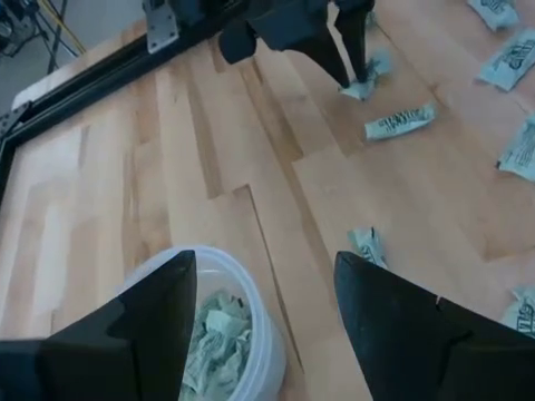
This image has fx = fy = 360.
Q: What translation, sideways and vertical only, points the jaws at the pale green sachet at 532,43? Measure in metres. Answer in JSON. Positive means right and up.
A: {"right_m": 0.224, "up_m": 0.078}
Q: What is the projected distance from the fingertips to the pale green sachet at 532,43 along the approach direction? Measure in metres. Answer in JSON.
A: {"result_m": 0.211}
